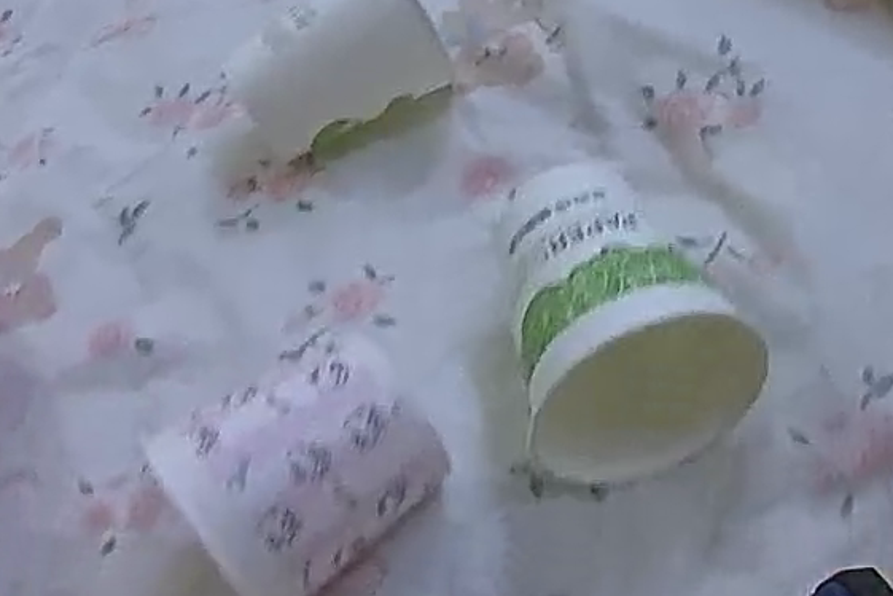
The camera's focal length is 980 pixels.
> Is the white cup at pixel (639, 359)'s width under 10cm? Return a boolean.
true
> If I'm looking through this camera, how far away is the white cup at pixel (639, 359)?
around 25.7cm
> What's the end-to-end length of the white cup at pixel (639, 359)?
around 9.4cm
